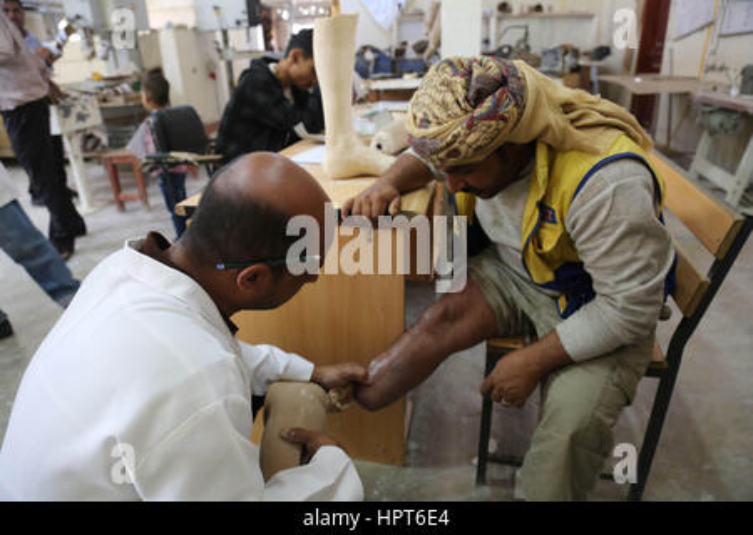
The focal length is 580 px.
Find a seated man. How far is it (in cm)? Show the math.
Position in the image: (537, 254)
Endpoints: (504, 61), (578, 499)
Apparent size = √((578 - 504)² + (499 - 61)²) = 444 px
Actual size ≈ 92.8 cm
Distance = focal length · actual size / apparent size = 580 · 92.8 / 444 = 121.2 cm
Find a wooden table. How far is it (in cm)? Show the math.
Position in the image: (343, 325)
Endpoints: (310, 144), (360, 458)
Apparent size = √((360 - 310)² + (458 - 144)²) = 318 px
Actual size ≈ 87.8 cm
Distance = focal length · actual size / apparent size = 580 · 87.8 / 318 = 160.1 cm
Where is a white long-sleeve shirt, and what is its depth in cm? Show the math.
Position in the image: (603, 254)
Endpoints: (412, 151), (656, 321)
Apparent size = √((656 - 412)² + (321 - 151)²) = 297 px
Actual size ≈ 58.5 cm
Distance = focal length · actual size / apparent size = 580 · 58.5 / 297 = 114.2 cm
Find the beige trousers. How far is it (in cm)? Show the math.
Position in the image: (563, 388)
Endpoints: (492, 248), (593, 485)
Apparent size = √((593 - 492)² + (485 - 248)²) = 258 px
Actual size ≈ 54.2 cm
Distance = focal length · actual size / apparent size = 580 · 54.2 / 258 = 121.8 cm
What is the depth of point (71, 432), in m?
0.828
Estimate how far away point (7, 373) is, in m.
2.193
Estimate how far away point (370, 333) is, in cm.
157.2
